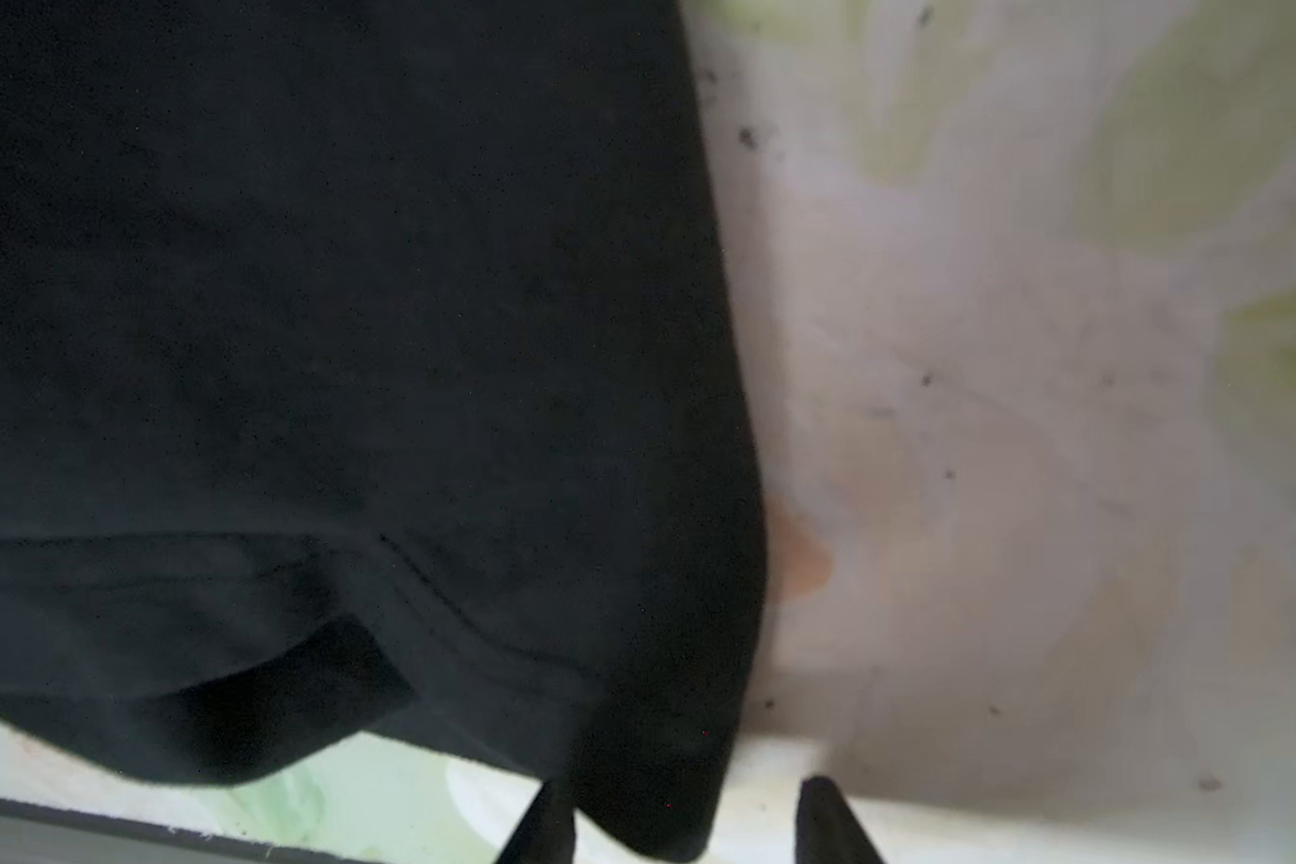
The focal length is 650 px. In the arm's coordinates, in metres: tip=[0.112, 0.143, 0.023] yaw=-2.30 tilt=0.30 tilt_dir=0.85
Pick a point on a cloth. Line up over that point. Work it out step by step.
Cloth: at (261, 420)
Where the gripper would land: (686, 789)
Offset right in the image: about -0.050 m
Offset up in the image: about 0.055 m
Image right, in the arm's axes = (cos(yaw), sin(yaw)) = (cos(-2.30), sin(-2.30)) = (-0.666, -0.746)
Image up, in the arm's axes = (-sin(yaw), cos(yaw)) = (0.746, -0.666)
Move = offset right * image right + offset up * image up = -0.050 * (-0.666, -0.746) + 0.055 * (0.746, -0.666) = (0.074, 0.001) m
Goal = tip + move = (0.112, 0.143) + (0.074, 0.001) = (0.186, 0.144) m
Length of the move = sqrt(0.074^2 + 0.001^2) = 0.074 m
Lined up before the move (within 0.02 m)? 0.074 >= 0.02, so no
